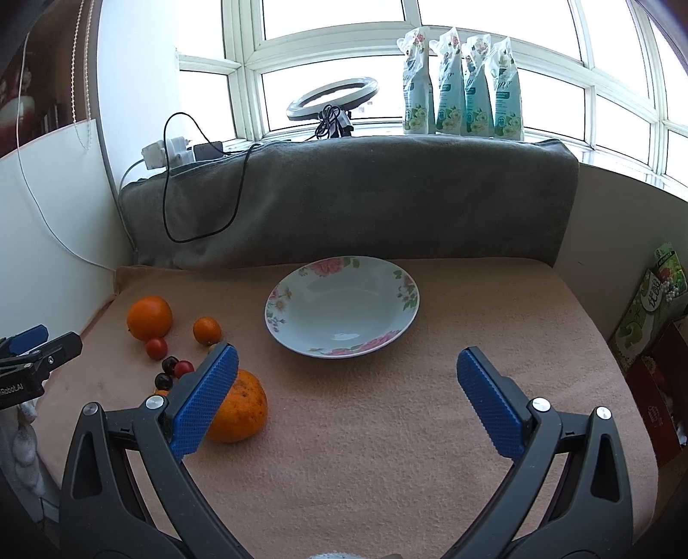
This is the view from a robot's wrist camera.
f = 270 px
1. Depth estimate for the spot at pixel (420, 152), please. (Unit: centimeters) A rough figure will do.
That's 30 cm.
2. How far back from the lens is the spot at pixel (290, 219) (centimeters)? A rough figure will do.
It's about 35 cm away.
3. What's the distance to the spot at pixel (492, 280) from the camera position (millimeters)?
The spot at pixel (492, 280) sits about 333 mm away.
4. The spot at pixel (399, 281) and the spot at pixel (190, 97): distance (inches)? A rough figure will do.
~36 in
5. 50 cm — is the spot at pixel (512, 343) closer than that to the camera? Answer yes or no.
yes
